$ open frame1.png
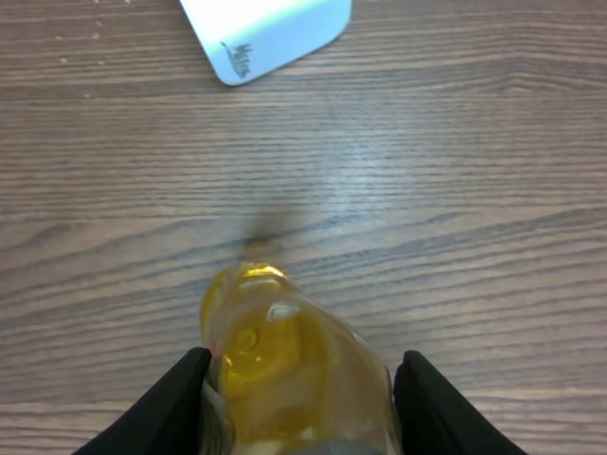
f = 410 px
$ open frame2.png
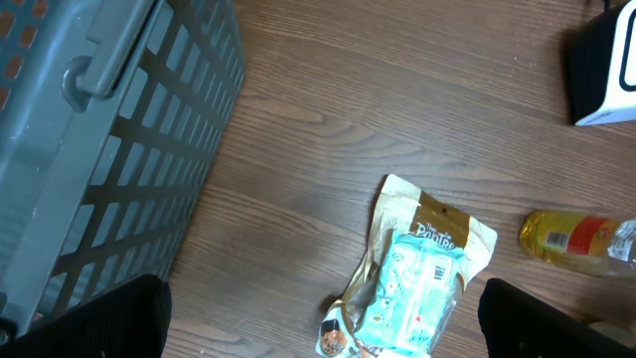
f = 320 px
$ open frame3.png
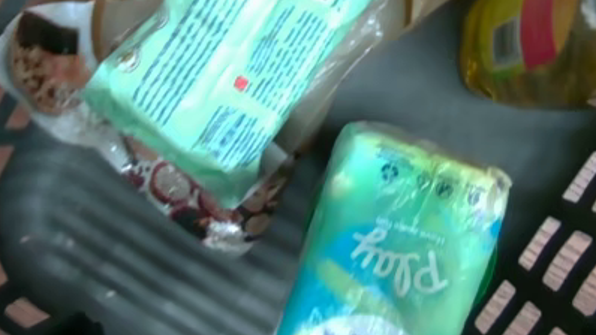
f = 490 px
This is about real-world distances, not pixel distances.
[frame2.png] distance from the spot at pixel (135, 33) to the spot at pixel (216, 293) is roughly 32.3cm
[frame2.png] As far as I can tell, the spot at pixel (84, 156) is 13.9cm from the camera.
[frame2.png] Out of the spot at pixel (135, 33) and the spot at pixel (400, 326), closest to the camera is the spot at pixel (135, 33).
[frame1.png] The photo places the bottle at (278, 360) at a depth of 9.1cm.
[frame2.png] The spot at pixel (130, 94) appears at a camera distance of 16.4cm.
